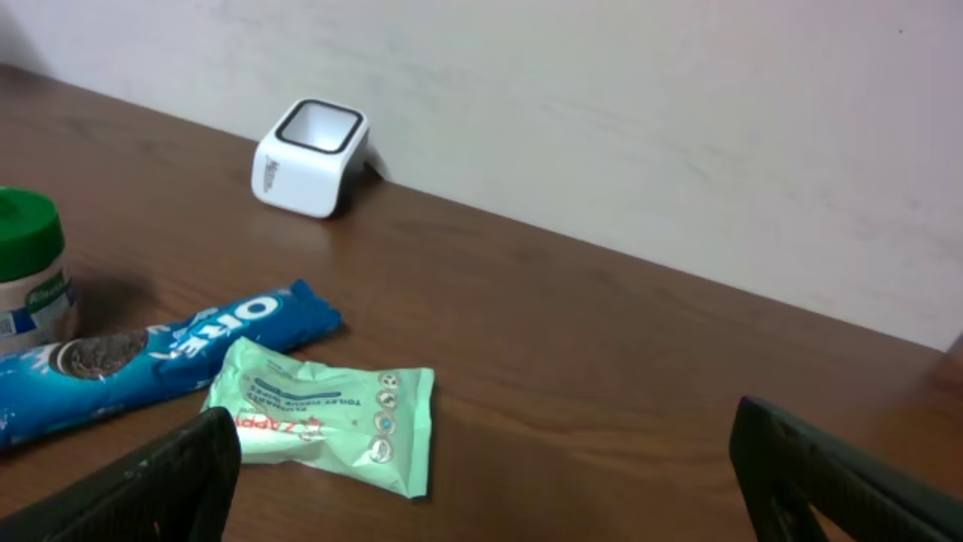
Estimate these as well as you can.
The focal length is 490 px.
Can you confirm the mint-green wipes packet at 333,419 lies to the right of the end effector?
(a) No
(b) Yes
a
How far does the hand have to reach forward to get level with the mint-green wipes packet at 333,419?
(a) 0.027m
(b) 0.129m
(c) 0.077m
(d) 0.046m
b
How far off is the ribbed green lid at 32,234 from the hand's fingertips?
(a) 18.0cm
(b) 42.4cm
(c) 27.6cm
c
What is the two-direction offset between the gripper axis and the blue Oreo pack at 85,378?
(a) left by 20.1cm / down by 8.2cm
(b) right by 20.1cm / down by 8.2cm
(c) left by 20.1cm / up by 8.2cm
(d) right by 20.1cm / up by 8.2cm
a
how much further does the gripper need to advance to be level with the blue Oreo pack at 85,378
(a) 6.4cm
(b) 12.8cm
b
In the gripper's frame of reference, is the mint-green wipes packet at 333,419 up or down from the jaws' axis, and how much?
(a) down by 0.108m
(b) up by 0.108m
a
